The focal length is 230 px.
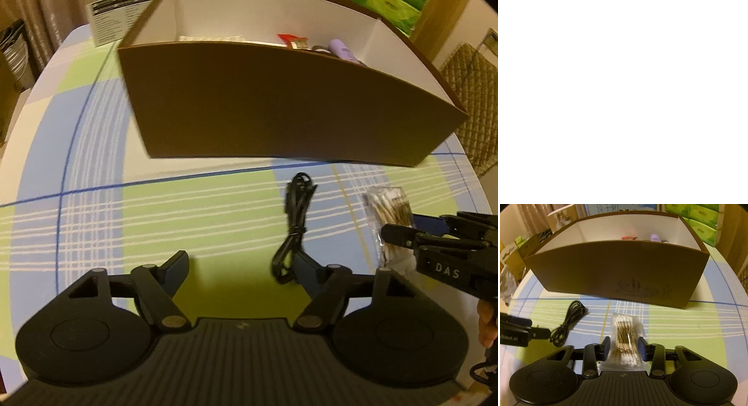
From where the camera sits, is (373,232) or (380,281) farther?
(373,232)

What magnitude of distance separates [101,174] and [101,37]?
0.951ft

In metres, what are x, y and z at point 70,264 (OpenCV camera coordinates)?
(-0.152, 0.057, 0.157)

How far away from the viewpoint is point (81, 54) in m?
0.276

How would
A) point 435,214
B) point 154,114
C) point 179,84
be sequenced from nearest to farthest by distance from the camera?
point 179,84 → point 154,114 → point 435,214

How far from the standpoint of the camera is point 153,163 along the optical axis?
0.685ft

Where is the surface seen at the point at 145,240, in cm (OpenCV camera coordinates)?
(-8.1, 3.4, 17.9)

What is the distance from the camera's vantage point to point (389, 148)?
0.216m

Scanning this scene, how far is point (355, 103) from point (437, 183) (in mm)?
232

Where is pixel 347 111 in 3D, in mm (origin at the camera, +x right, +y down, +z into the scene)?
(86, -72, 166)

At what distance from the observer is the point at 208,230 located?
0.626ft

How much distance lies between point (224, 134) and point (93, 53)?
0.327 metres

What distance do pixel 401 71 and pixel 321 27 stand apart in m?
0.149

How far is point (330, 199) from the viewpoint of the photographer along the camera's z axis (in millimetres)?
220

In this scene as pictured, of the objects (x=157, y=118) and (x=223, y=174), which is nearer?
(x=157, y=118)

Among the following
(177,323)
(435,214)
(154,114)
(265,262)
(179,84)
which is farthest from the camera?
(435,214)

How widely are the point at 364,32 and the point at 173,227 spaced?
42.9 centimetres

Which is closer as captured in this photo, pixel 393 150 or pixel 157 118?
pixel 157 118

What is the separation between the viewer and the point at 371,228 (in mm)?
211

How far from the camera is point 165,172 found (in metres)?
0.207

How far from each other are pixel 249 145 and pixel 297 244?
0.318ft

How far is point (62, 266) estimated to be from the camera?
15.5cm

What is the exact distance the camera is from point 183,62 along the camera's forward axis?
0.395 ft
